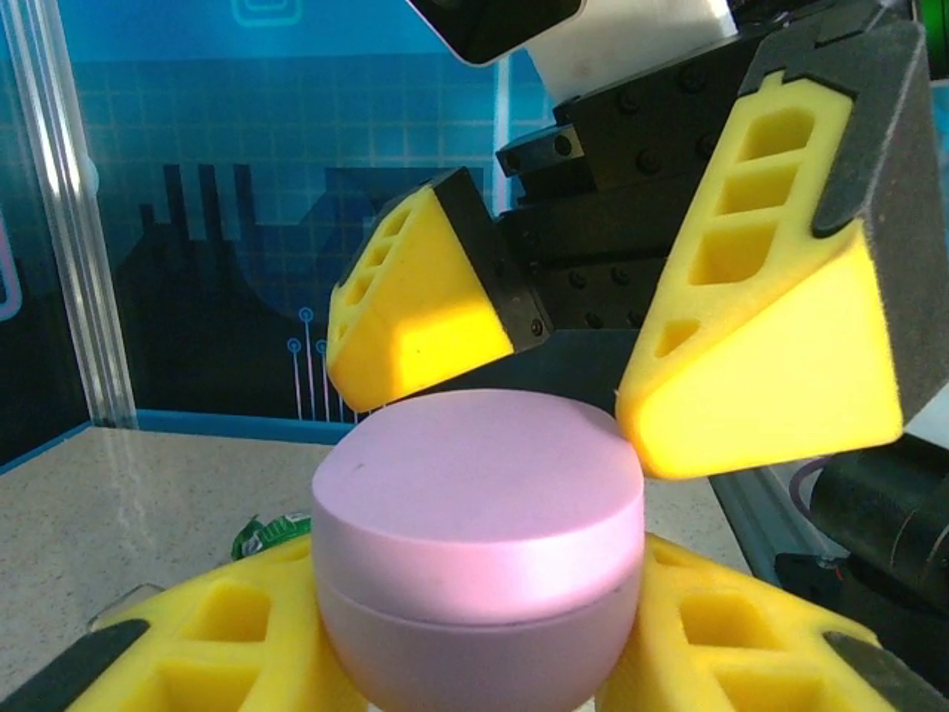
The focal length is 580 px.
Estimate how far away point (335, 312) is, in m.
0.16
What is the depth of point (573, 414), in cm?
8.3
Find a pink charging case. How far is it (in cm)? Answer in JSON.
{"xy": [479, 533], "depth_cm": 5.2}
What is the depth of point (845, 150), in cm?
7.6
